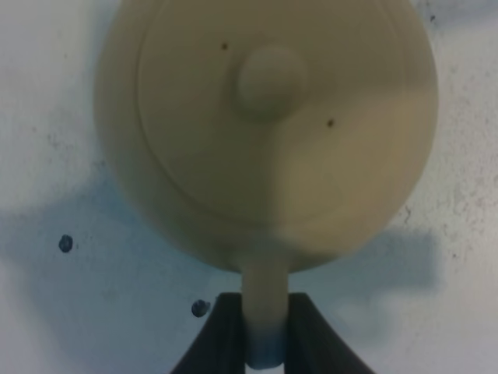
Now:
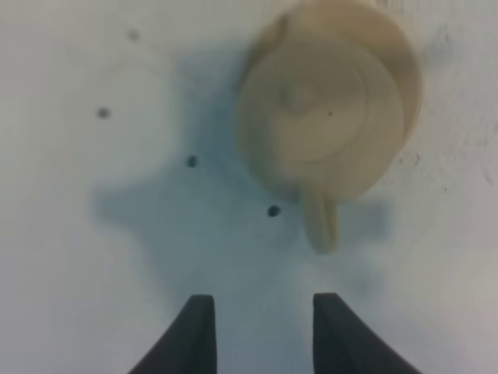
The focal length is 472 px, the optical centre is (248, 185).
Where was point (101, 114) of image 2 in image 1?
out of view
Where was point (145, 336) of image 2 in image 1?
out of view
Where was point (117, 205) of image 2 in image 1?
out of view
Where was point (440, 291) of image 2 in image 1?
out of view
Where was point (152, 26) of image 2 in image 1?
out of view
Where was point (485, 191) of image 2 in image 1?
out of view
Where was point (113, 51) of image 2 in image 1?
out of view
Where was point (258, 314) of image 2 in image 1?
out of view
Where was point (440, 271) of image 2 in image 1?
out of view
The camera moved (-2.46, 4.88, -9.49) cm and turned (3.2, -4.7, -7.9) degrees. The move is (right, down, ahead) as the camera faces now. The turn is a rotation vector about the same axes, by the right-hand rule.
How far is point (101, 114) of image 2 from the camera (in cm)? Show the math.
Match in image 1: out of view, so can't triangulate
Depth by eye ≈ 34.4 cm
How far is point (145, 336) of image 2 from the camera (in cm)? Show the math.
Match in image 1: out of view, so can't triangulate
Depth by eye ≈ 34.4 cm
